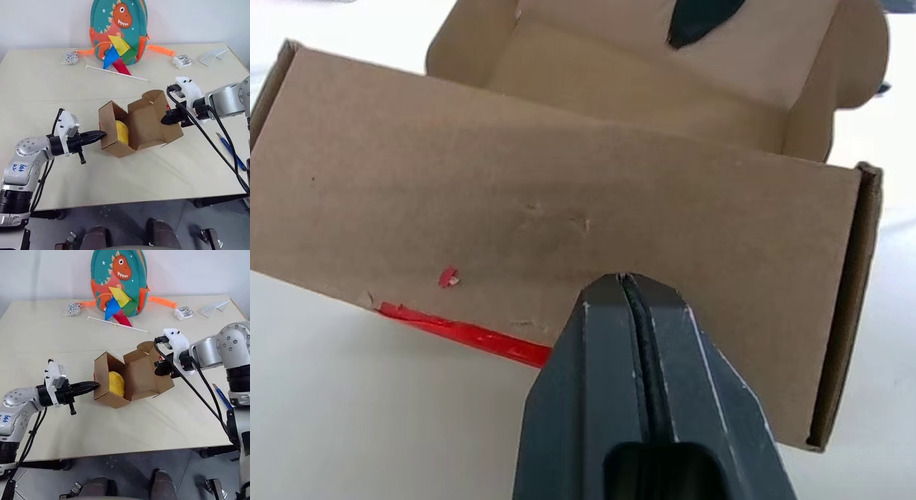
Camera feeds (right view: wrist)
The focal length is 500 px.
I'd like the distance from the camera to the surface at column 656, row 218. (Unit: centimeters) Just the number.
10.7

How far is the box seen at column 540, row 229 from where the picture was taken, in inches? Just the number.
4.4

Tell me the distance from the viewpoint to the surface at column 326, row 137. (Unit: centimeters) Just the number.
12.1

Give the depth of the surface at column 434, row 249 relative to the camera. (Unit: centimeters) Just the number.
11.3

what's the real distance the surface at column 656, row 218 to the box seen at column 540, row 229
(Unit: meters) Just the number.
0.025

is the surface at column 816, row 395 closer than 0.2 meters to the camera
yes

